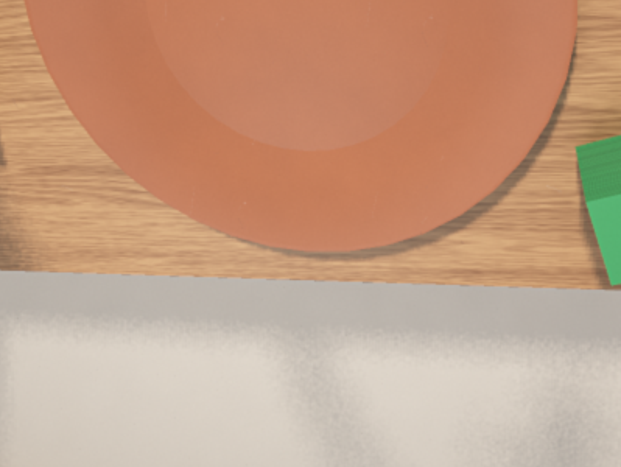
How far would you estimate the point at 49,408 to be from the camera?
2133 mm

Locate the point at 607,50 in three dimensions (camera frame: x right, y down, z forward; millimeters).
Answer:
(141, -87, 315)

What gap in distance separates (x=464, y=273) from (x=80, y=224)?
0.251 metres

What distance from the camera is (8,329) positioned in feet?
6.382

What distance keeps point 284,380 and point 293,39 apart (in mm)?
1555

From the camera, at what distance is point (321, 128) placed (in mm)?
371

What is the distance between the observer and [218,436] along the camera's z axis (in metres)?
2.031

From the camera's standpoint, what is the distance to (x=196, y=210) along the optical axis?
402 mm

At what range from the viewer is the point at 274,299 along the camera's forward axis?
5.426ft

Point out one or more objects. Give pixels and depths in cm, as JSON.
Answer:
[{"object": "plate", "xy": [301, 8], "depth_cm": 33.2}]

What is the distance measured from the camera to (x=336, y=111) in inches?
14.26

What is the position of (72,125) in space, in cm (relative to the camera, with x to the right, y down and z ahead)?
(-14.2, -6.5, 41.2)

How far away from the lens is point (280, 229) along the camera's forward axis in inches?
15.72
